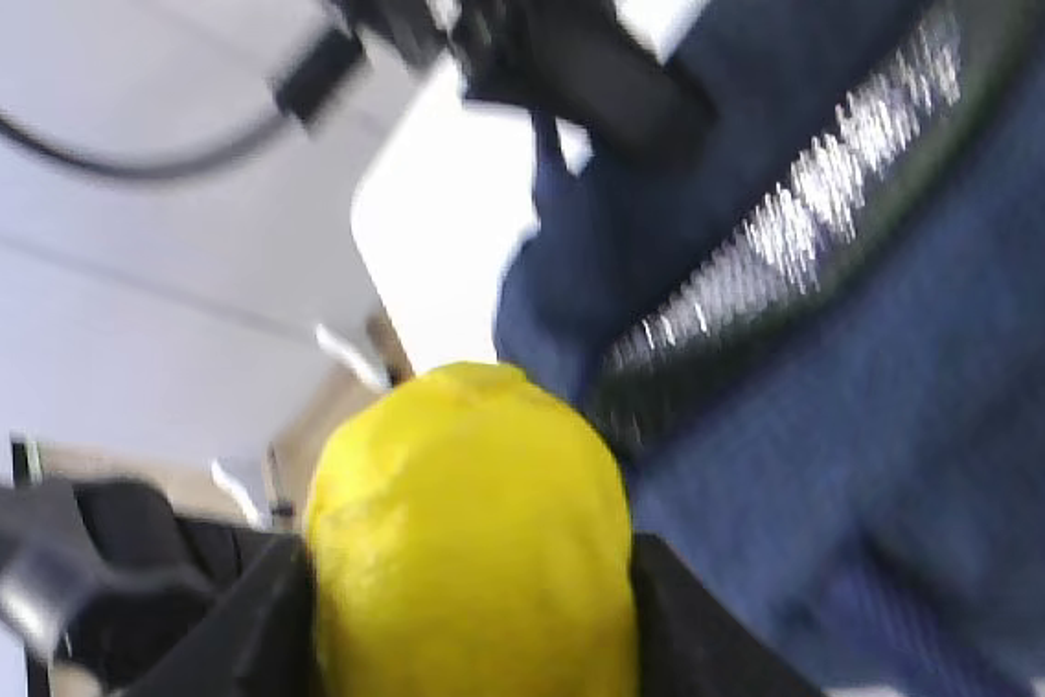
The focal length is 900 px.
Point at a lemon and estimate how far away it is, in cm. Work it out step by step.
Pixel: (477, 675)
Opposite edges: (315, 626), (633, 621)
Span in pixels = √((633 − 315)² + (626 − 621)²) = 318 px
Physical span ≈ 3.6 cm
Distance from the camera = focal length × physical span ÷ span in pixels = 900 × 3.6 ÷ 318 = 10.2 cm
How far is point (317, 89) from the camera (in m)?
0.23
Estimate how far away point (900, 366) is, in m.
0.21
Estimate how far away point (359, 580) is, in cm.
10.0
